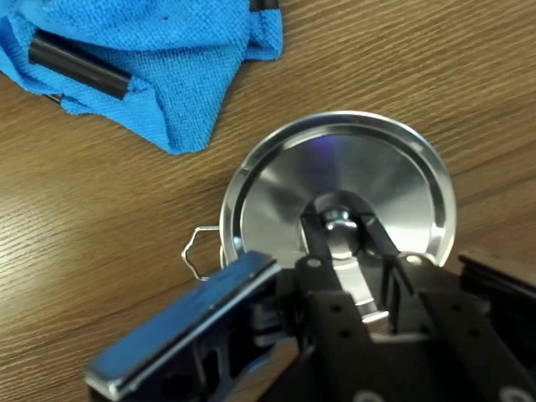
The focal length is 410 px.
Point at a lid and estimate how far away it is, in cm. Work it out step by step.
Position in the image: (341, 151)
Endpoints: (226, 190), (451, 186)
Size in pixels = sqrt((451 - 226)^2 + (190 - 186)^2) = 225 px
True size ≈ 10.3 cm
Depth = focal length * true size / size in pixels = 410 * 10.3 / 225 = 18.8 cm
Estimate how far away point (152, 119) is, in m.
0.23
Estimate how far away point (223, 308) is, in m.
0.10
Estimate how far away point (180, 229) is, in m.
0.26
